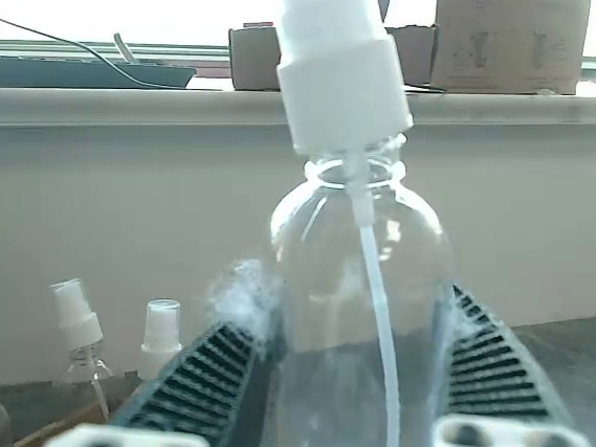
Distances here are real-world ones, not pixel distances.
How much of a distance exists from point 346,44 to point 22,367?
482mm

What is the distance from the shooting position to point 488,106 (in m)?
0.460

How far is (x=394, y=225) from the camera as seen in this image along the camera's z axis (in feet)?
0.332

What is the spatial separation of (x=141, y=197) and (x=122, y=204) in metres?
0.019

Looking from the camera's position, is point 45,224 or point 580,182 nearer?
point 45,224

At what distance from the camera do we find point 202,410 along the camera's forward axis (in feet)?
0.301

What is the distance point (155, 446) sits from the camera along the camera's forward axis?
0.253 ft

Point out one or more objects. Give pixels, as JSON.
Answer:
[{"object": "clear bottle", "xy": [356, 292]}]

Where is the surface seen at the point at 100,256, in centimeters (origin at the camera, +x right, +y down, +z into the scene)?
(-18.4, 3.1, 44.4)

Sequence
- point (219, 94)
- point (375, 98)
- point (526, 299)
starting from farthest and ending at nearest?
point (526, 299) > point (219, 94) > point (375, 98)

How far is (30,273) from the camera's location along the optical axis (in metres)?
0.435

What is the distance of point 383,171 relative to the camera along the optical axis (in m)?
0.098

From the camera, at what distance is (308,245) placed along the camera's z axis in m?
0.103

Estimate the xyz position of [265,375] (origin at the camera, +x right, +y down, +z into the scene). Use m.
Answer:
(-0.007, 0.034, 0.107)

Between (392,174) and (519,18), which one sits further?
(519,18)

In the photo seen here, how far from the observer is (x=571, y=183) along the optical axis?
53.1 cm

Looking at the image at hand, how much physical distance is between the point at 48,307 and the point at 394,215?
432 millimetres

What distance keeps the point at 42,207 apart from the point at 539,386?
43.6 centimetres
